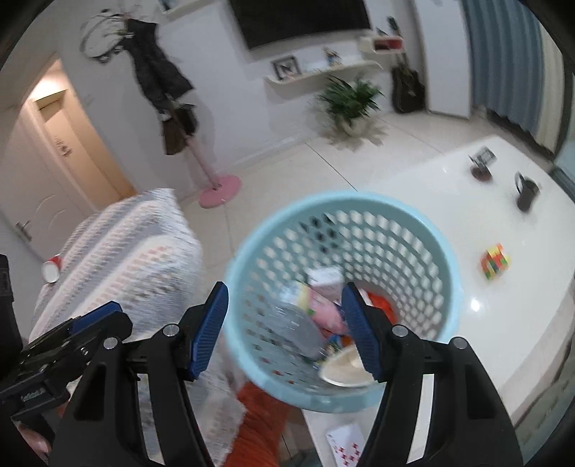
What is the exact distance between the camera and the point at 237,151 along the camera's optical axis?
1.745 m

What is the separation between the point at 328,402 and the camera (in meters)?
0.145

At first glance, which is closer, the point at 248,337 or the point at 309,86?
the point at 248,337

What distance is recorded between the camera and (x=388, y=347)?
0.222ft

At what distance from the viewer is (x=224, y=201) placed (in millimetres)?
1581

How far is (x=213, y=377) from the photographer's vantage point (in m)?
0.245

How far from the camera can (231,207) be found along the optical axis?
1.522 metres

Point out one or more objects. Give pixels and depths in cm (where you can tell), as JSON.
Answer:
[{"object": "black mug", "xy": [525, 192]}, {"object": "striped blanket", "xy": [119, 247], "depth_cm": 27.1}, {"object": "red-and-white paper cup", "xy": [51, 269]}, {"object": "colourful cube", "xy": [495, 261]}, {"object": "small dark dish", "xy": [481, 172]}]

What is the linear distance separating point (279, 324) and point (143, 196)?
0.334 m

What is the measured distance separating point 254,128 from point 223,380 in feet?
5.766

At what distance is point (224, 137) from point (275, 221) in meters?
1.590

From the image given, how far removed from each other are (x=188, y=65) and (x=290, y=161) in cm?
112.4

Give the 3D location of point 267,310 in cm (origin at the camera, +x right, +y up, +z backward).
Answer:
(-2.7, -11.2, -30.9)

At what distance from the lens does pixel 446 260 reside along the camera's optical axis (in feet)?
0.636

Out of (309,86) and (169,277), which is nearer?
(169,277)

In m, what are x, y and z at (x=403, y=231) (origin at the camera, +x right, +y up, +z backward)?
(0.159, 0.003, -0.272)

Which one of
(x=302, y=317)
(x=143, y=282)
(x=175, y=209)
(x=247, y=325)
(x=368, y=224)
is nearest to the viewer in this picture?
(x=143, y=282)

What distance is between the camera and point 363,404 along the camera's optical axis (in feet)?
0.440
